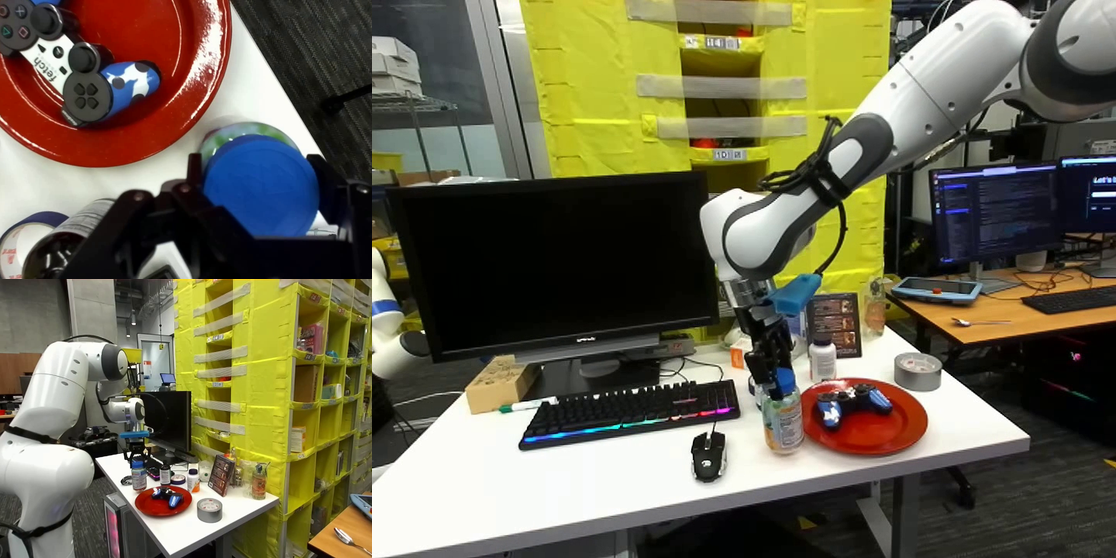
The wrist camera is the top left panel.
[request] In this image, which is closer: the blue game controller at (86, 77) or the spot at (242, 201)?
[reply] The spot at (242, 201).
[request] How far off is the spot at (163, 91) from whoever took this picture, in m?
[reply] 0.284 m.
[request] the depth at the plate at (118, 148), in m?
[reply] 0.286 m.
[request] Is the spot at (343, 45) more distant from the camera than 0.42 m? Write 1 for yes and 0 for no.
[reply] 1
